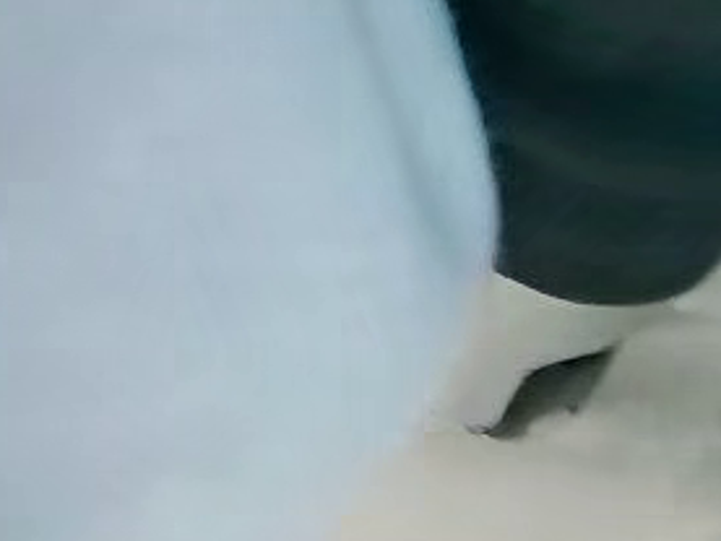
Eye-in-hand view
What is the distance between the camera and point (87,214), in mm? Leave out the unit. 51
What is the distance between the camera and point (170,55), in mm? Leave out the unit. 50
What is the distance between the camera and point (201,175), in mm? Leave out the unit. 53
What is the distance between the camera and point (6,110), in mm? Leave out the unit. 48
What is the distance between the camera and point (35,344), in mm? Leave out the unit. 52
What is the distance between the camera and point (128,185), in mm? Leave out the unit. 52
